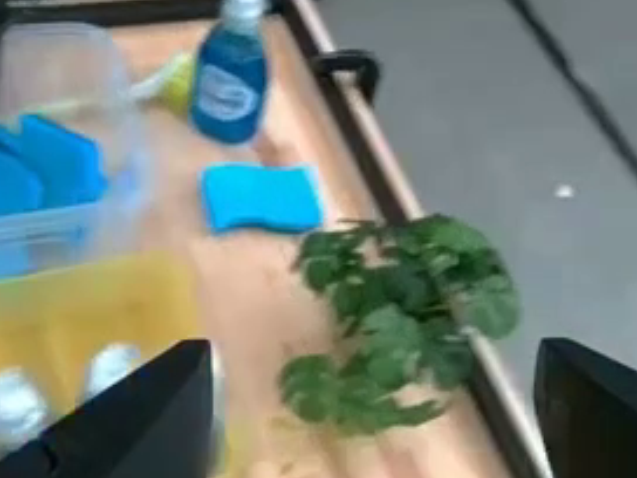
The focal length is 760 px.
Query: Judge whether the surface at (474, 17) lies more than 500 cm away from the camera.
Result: No.
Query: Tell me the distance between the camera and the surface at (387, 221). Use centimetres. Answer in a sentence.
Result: The camera depth at the surface at (387, 221) is 73.4 cm.
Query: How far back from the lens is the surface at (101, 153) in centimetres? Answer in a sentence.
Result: The range from the camera to the surface at (101, 153) is 60.4 cm.
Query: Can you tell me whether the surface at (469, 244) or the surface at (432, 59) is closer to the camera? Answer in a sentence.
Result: Measured from the camera, the closer of the surface at (469, 244) and the surface at (432, 59) is the surface at (469, 244).
